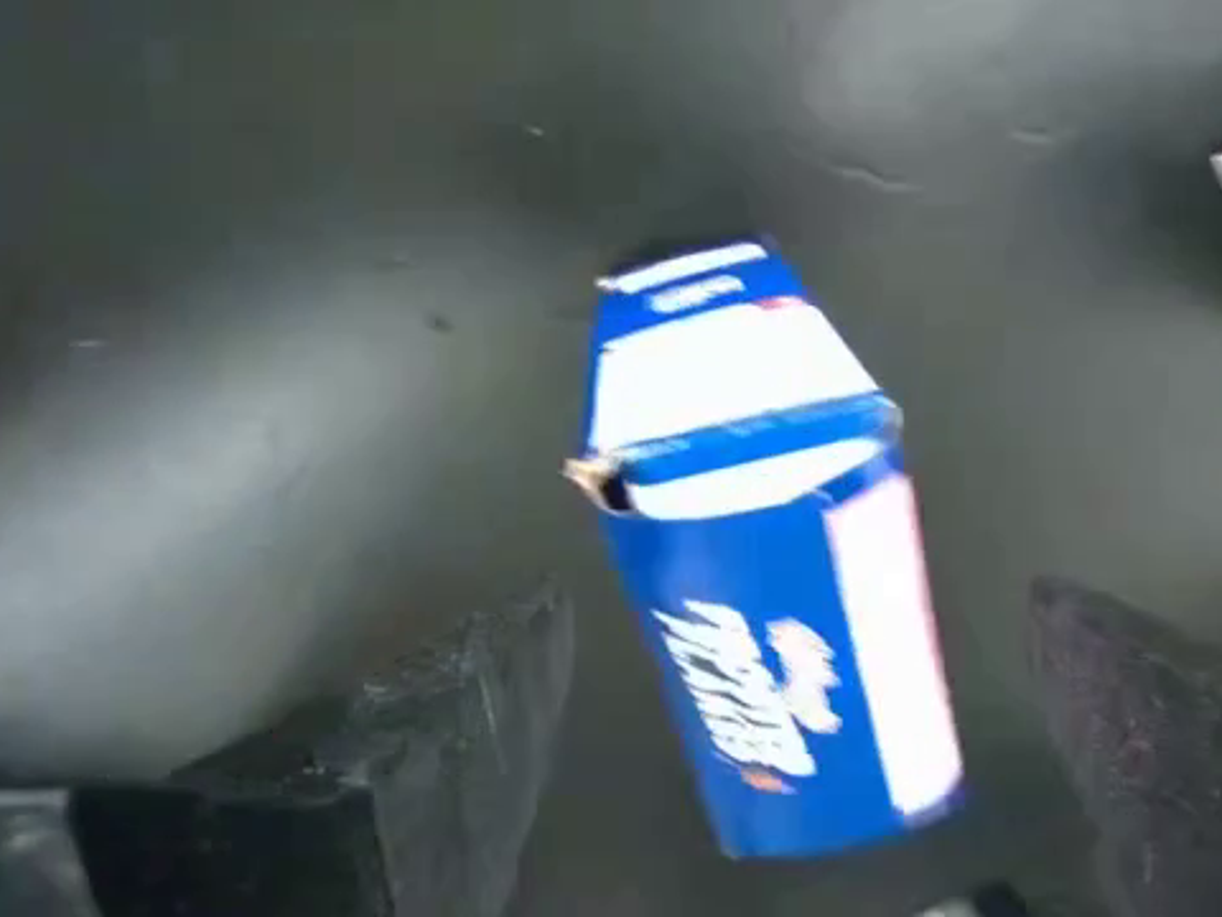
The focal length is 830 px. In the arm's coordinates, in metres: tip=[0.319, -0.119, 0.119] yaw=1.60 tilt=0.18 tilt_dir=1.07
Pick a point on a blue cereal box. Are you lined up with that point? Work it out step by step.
Blue cereal box: pixel (739, 472)
Going straight down, the gripper lands at: (803, 609)
Error right in the image ≈ -0.009 m
Error up in the image ≈ 0.021 m
Image right, in the arm's axes = (cos(yaw), sin(yaw)) = (cos(1.60), sin(1.60)) = (-0.029, 1.000)
Image up, in the arm's axes = (-sin(yaw), cos(yaw)) = (-1.000, -0.029)
Move = error right * image right + error up * image up = -0.009 * (-0.029, 1.000) + 0.021 * (-1.000, -0.029) = (-0.021, -0.010) m
Target = tip + move = (0.319, -0.119) + (-0.021, -0.010) = (0.298, -0.129) m
Length of the move = sqrt((-0.021)^2 + (-0.010)^2) = 0.023 m
Lined up (within 0.02 m)? 0.023 >= 0.02, so no
